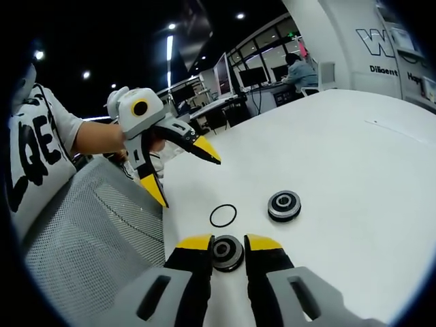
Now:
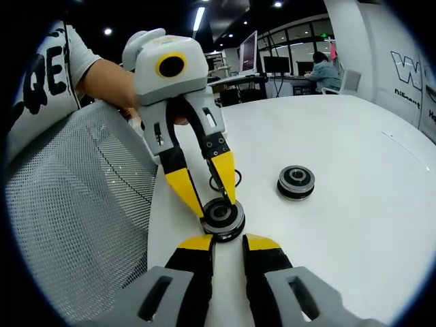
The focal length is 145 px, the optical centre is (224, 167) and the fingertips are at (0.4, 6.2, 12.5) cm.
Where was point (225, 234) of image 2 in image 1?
[227, 265]
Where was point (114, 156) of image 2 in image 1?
[121, 208]
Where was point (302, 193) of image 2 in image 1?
[292, 216]
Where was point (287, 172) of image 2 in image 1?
[274, 200]
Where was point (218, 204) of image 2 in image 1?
[219, 242]
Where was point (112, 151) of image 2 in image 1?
[118, 204]
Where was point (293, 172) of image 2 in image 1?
[279, 199]
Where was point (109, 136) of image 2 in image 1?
[112, 191]
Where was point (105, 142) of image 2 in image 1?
[110, 197]
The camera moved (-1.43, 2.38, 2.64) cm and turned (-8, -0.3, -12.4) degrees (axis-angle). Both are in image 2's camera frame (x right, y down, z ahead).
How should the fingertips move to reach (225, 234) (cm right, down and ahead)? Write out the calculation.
In image 1: (227, 265)
Lens distortion: too large to triangulate
Depth by eye ~ 11.6 cm
Right of the camera ~ 0.1 cm
Down from the camera ~ 5.8 cm
From the fingertips = (right, down, depth) - fingertips = (0.1, 5.8, 11.6) - (0.4, 6.2, 12.5) = (-0.3, -0.4, -0.9) cm
Would the fingertips close on that exact spot? yes
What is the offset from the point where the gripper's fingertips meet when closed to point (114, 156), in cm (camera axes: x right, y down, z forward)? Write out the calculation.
In image 1: (121, 208)
Lens distortion: too large to triangulate
Depth by eye ~ 19.3 cm
Right of the camera ~ -18.9 cm
Down from the camera ~ -2.0 cm
From the fingertips = (right, down, depth) - fingertips = (-18.9, -2.0, 19.3) - (0.4, 6.2, 12.5) = (-19.3, -8.2, 6.8) cm
Would the fingertips close on that exact spot? no
